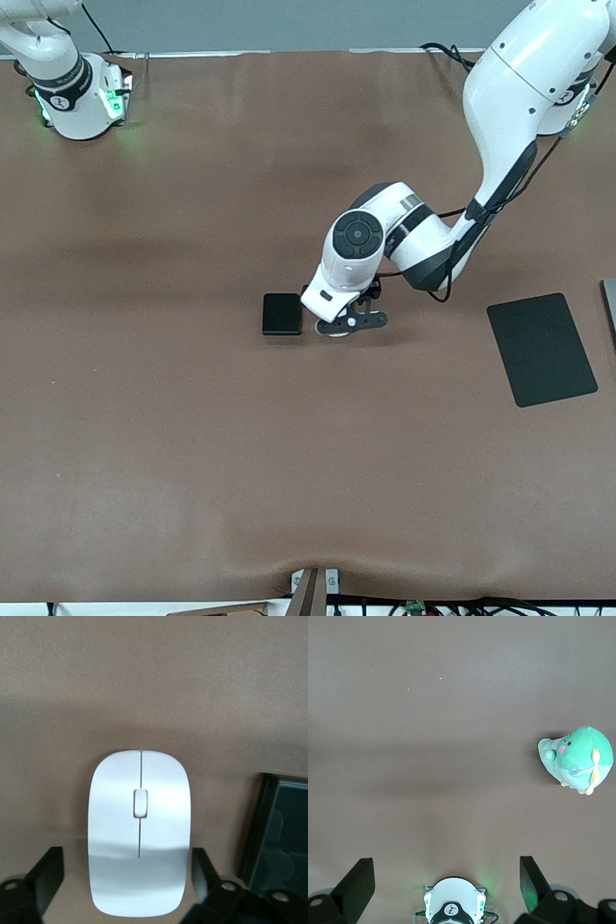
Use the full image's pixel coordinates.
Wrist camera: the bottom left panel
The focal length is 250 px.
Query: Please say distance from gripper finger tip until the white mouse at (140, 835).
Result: roughly 4.4 cm
